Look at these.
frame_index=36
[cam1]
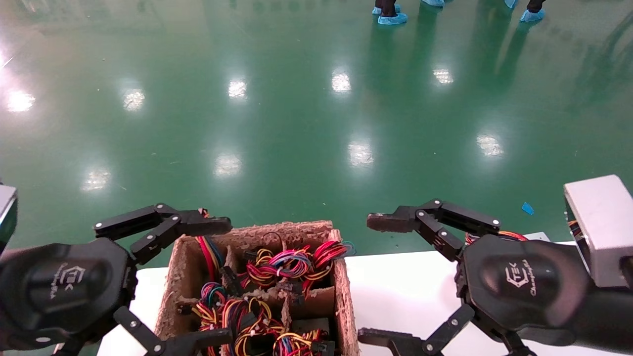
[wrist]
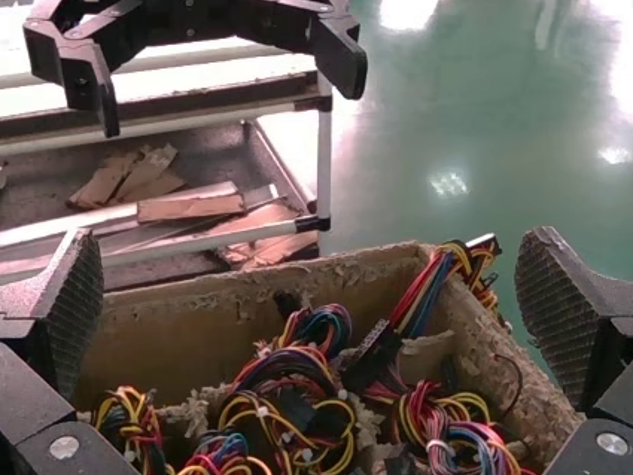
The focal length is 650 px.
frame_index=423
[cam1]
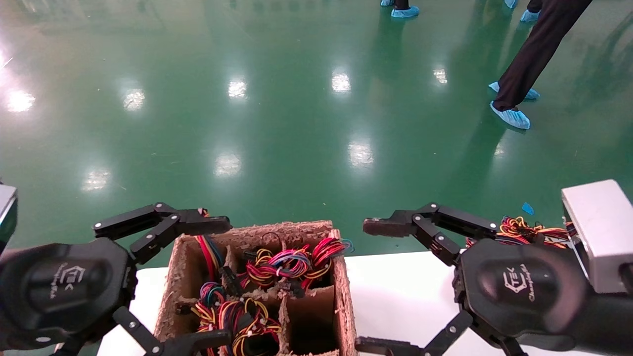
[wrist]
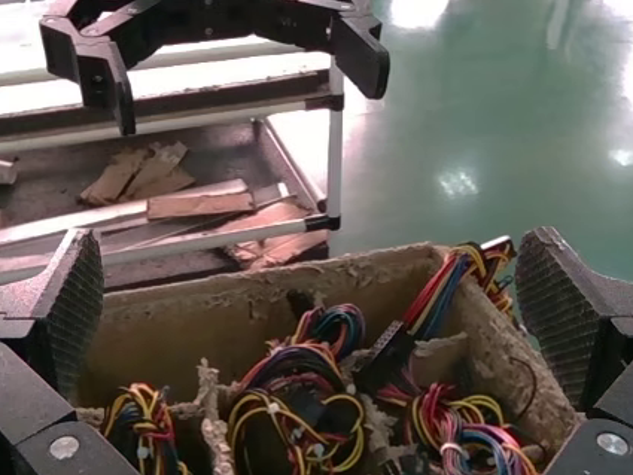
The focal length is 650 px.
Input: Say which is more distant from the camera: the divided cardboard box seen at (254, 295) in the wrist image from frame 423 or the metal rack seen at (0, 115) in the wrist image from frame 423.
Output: metal rack
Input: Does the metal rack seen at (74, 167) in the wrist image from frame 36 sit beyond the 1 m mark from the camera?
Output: yes
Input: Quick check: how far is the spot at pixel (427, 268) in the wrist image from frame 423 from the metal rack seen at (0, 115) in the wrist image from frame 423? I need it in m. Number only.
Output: 0.84
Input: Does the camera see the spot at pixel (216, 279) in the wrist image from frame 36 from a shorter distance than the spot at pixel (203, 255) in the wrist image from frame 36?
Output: yes
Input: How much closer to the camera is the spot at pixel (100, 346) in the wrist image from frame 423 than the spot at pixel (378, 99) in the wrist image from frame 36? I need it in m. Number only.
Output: 2.51
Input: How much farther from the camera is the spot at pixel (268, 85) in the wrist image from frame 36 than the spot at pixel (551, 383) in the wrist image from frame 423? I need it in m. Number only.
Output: 0.80
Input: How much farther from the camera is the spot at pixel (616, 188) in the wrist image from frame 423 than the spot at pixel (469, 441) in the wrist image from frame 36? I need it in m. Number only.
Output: 1.96
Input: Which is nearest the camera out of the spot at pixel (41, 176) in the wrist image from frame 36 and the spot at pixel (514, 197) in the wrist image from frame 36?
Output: spot at pixel (41, 176) in the wrist image from frame 36
